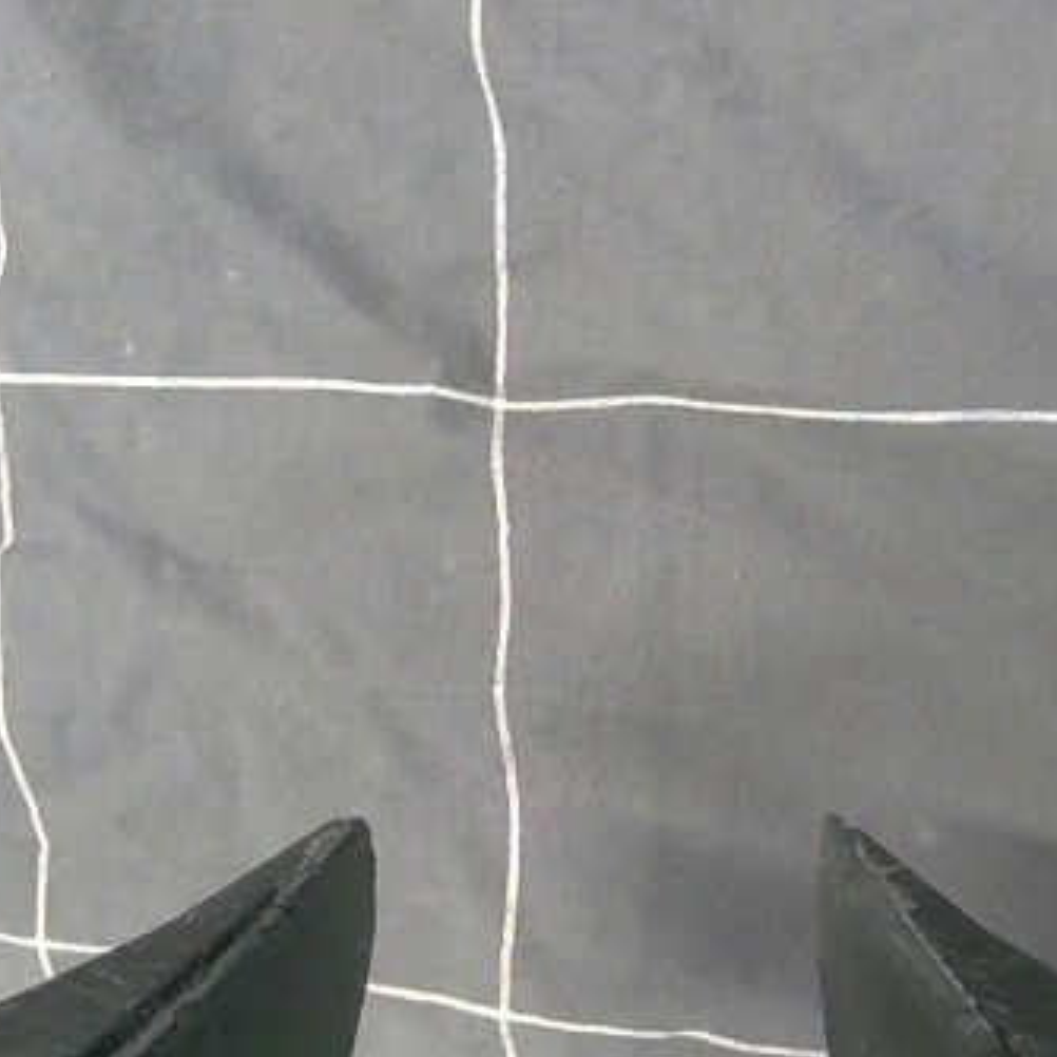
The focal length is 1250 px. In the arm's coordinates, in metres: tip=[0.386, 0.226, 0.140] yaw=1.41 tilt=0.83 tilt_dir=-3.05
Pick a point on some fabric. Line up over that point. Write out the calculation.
Fabric: pixel (596, 852)
Going straight down, the gripper lands at: (675, 801)
Error right in the image ~ -0.013 m
Error up in the image ~ -0.009 m
Image right, in the arm's axes = (cos(yaw), sin(yaw)) = (cos(1.41), sin(1.41)) = (0.160, 0.987)
Image up, in the arm's axes = (-sin(yaw), cos(yaw)) = (-0.987, 0.160)
Move = error right * image right + error up * image up = -0.013 * (0.160, 0.987) + (-0.009) * (-0.987, 0.160) = (0.007, -0.014) m
New position = tip + move = (0.386, 0.226) + (0.007, -0.014) = (0.393, 0.212) m
Distance to move = sqrt(0.007**2 + (-0.014)**2) = 0.016 m
Lined up already (within 0.02 m)? 0.016 < 0.02, so yes
